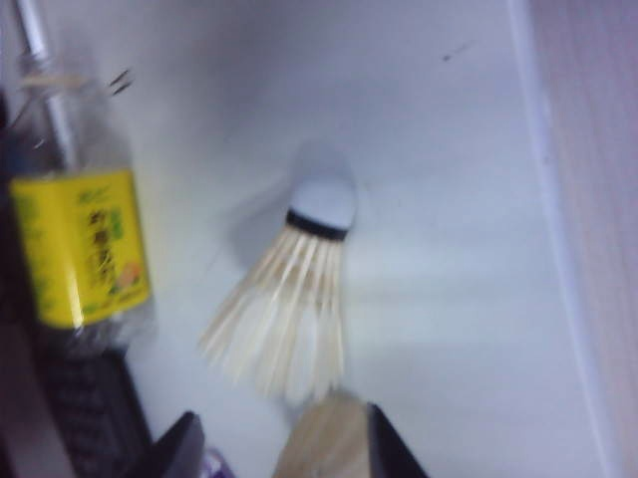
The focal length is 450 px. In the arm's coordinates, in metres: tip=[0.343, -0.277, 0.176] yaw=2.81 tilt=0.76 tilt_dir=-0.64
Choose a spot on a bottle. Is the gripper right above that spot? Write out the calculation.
Bottle: at (72, 188)
Where the gripper would land: (484, 289)
Offset right in the image: about -0.208 m
Offset up in the image: about 0.015 m
Image right, in the arm's axes = (cos(yaw), sin(yaw)) = (cos(2.81), sin(2.81)) = (-0.946, 0.326)
Image up, in the arm's axes = (-sin(yaw), cos(yaw)) = (-0.326, -0.946)
Move = offset right * image right + offset up * image up = -0.208 * (-0.946, 0.326) + 0.015 * (-0.326, -0.946) = (0.192, -0.082) m
Target = tip + move = (0.343, -0.277) + (0.192, -0.082) = (0.535, -0.359) m
Distance to move = sqrt(0.192^2 + (-0.082)^2) = 0.209 m
Lined up (within 0.02 m)? 0.209 >= 0.02, so no
